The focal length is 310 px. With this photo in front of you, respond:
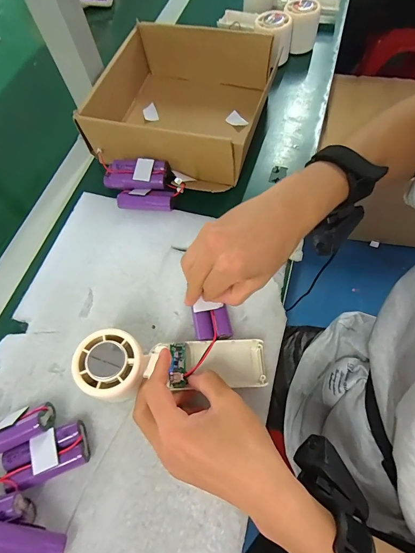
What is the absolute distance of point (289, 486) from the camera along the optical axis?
206mm

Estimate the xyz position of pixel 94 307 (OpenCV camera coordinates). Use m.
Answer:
(-0.122, 0.034, 0.334)

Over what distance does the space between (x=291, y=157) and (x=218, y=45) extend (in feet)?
0.63

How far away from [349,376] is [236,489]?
235 millimetres

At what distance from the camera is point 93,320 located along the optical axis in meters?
0.33

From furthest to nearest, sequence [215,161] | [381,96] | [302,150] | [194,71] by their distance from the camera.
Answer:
[381,96] > [194,71] > [302,150] > [215,161]

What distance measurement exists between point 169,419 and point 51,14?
1.396 feet

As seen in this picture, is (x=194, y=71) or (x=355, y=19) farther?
(x=355, y=19)

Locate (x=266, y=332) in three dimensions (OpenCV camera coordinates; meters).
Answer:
(0.060, 0.056, 0.306)

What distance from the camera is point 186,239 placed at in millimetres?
363

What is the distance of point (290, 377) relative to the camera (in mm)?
460

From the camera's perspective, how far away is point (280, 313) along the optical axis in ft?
1.03

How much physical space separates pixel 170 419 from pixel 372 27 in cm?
143.1

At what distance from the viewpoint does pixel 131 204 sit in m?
0.37

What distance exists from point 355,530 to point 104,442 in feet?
0.69

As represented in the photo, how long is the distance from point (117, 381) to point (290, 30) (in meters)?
0.54

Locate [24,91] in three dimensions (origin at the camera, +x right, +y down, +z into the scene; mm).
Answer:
(-324, -329, 553)

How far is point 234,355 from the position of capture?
0.957 feet

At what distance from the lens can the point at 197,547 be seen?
0.24 meters

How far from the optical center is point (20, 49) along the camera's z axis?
621 mm

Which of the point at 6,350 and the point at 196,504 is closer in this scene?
the point at 196,504

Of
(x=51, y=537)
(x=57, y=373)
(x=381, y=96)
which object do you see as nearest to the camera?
(x=51, y=537)

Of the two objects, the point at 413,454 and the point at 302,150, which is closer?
the point at 413,454
